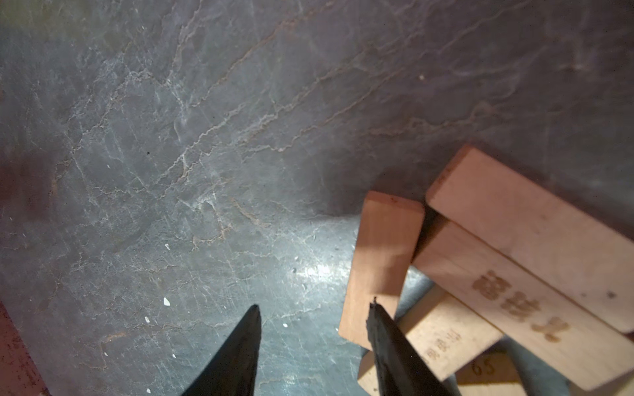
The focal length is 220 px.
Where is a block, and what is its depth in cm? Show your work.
Pixel: (555, 329)
Endpoints: (508, 335), (543, 282)
Apparent size = sqrt((543 - 508)^2 + (335 - 282)^2) = 64 px
Actual size: about 2.5 cm
Distance = focal length * actual size / apparent size = 220 * 2.5 / 64 = 8.6 cm
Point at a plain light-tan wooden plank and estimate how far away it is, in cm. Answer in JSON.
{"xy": [575, 253], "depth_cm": 7.6}
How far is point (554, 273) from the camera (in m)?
0.080
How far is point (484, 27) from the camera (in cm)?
8.0
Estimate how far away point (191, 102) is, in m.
0.139
